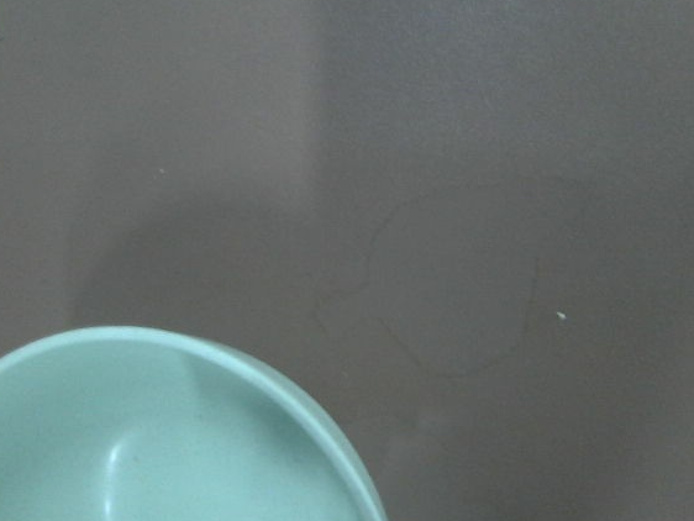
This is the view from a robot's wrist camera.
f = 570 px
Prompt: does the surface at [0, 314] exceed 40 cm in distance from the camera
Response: no

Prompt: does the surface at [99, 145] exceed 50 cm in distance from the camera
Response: no

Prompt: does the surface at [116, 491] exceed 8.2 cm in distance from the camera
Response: yes

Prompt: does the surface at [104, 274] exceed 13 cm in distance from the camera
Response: yes

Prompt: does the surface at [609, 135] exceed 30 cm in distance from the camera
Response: no

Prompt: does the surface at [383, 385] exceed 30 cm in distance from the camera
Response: no

